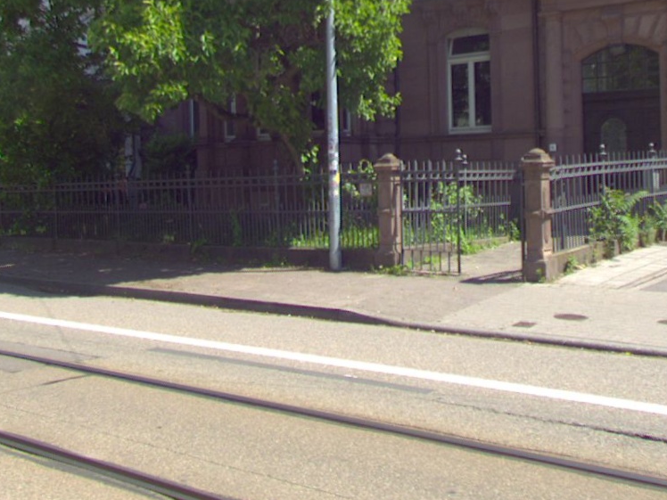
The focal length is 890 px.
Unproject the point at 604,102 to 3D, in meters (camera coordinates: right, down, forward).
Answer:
(5.30, -2.81, 17.22)

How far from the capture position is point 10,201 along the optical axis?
65.3 ft

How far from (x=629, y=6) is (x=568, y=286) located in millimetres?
8014

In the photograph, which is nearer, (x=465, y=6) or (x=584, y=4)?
(x=584, y=4)

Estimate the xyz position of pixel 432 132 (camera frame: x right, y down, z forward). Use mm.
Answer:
(2188, -2531, 19543)

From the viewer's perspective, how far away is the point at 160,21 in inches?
489

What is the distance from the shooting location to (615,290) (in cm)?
1025

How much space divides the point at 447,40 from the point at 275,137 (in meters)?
4.41

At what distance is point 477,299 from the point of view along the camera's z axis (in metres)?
10.4

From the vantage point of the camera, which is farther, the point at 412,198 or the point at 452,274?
the point at 412,198

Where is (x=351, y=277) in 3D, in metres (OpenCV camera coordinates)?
(0.25, 0.35, 12.08)

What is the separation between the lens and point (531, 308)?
32.3ft

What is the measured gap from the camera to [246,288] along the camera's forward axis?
11735 millimetres

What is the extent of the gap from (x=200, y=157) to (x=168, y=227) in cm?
262

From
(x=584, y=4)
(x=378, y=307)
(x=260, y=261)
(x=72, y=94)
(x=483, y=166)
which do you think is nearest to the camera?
(x=378, y=307)

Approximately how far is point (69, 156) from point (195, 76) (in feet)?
22.7

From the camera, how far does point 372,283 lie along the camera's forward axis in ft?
37.7

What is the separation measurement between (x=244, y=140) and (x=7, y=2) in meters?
6.51

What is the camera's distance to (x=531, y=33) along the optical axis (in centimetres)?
1785

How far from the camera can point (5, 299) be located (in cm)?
1207

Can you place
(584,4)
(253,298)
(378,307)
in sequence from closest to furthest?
(378,307) → (253,298) → (584,4)

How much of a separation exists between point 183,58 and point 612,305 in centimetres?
681

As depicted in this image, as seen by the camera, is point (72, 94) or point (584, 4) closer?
point (584, 4)
